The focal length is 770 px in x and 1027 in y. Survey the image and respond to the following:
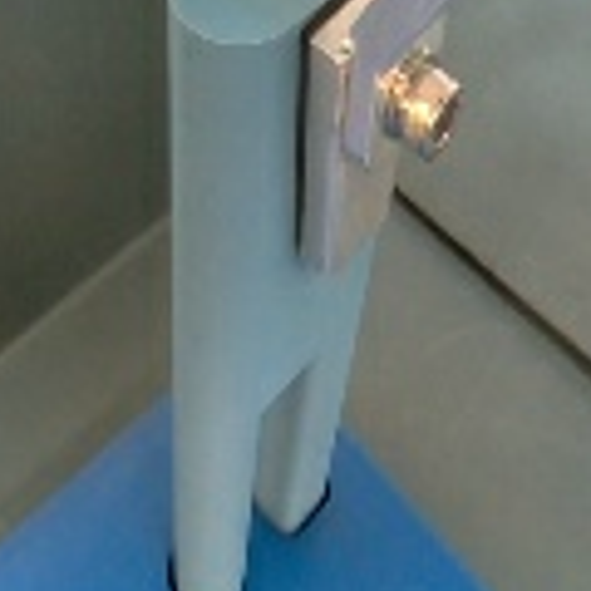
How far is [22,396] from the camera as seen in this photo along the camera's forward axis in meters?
0.29

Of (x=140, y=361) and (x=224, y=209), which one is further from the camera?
(x=140, y=361)

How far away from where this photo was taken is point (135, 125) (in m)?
0.32

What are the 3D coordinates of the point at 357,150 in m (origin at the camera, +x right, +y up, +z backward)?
(0.009, 0.017, -0.121)

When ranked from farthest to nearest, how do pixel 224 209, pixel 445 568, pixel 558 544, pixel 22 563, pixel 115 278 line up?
1. pixel 115 278
2. pixel 558 544
3. pixel 445 568
4. pixel 22 563
5. pixel 224 209

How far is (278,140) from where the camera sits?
0.400ft

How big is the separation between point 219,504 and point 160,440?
0.06 metres

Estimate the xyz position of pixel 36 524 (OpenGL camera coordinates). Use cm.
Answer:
(-7.5, -5.0, -21.6)

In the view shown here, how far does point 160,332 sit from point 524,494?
0.512ft

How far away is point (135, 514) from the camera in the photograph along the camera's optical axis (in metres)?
0.22

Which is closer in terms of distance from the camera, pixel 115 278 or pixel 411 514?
pixel 411 514

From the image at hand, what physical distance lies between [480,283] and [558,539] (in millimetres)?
100

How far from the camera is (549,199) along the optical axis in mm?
352

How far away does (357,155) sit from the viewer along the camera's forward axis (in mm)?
121

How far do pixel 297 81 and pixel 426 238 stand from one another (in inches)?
10.41

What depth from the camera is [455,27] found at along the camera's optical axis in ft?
1.22

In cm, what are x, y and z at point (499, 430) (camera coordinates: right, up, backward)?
(8.5, -4.3, -32.4)

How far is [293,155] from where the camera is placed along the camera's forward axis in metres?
0.13

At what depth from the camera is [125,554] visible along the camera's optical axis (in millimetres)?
217

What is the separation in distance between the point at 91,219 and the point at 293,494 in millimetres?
148

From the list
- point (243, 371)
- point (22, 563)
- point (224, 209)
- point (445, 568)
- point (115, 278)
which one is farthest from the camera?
point (115, 278)

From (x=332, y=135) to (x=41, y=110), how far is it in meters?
0.19

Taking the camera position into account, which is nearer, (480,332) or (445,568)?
(445,568)
